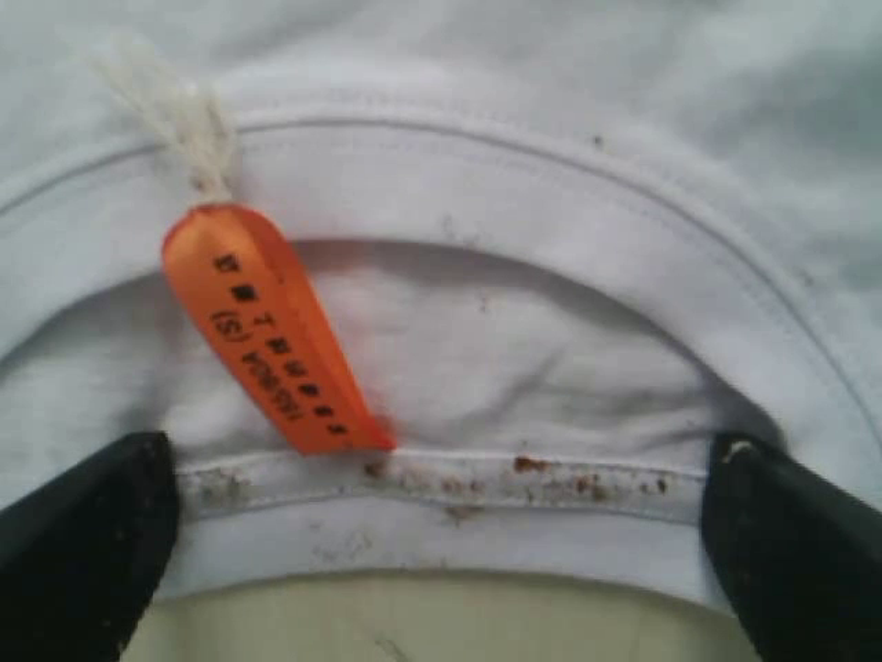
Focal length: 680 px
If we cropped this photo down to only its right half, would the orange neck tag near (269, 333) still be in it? no
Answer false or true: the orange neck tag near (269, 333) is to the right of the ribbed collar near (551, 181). false
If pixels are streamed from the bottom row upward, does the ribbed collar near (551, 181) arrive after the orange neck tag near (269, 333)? yes
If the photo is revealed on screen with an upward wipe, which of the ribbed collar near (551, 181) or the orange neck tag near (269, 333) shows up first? the orange neck tag
